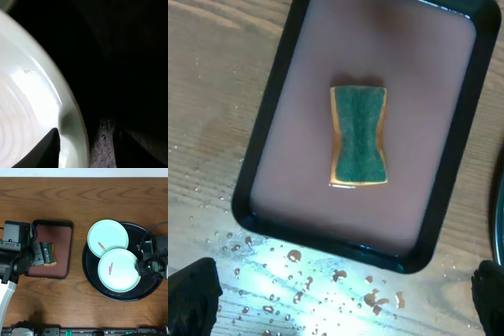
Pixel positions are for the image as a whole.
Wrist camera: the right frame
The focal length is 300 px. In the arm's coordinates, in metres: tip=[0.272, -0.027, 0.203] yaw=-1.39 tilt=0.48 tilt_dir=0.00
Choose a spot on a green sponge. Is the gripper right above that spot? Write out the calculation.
Green sponge: at (358, 136)
Going straight down, the gripper lands at: (326, 204)
Offset right in the image ≈ 0.028 m
Offset up in the image ≈ 0.066 m
Image right, in the arm's axes = (cos(yaw), sin(yaw)) = (cos(-1.39), sin(-1.39)) = (0.180, -0.984)
Image up, in the arm's axes = (-sin(yaw), cos(yaw)) = (0.984, 0.180)
Move = offset right × image right + offset up × image up = 0.028 × (0.180, -0.984) + 0.066 × (0.984, 0.180) = (0.070, -0.016) m
Goal = tip + move = (0.272, -0.027) + (0.070, -0.016) = (0.342, -0.043) m
Length of the move = √(0.070² + (-0.016)²) = 0.072 m
Lined up (within 0.02 m)? 0.072 ≥ 0.02, so no
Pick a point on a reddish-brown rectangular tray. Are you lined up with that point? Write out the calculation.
Reddish-brown rectangular tray: at (438, 187)
Going straight down, the gripper lands at: (326, 204)
Offset right in the image ≈ 0.114 m
Offset up in the image ≈ 0.018 m
Image right, in the arm's axes = (cos(yaw), sin(yaw)) = (cos(-1.39), sin(-1.39)) = (0.180, -0.984)
Image up, in the arm's axes = (-sin(yaw), cos(yaw)) = (0.984, 0.180)
Move = offset right × image right + offset up × image up = 0.114 × (0.180, -0.984) + 0.018 × (0.984, 0.180) = (0.038, -0.109) m
Goal = tip + move = (0.272, -0.027) + (0.038, -0.109) = (0.310, -0.136) m
Length of the move = √(0.038² + (-0.109)²) = 0.115 m
Lined up (within 0.02 m)? 0.115 ≥ 0.02, so no
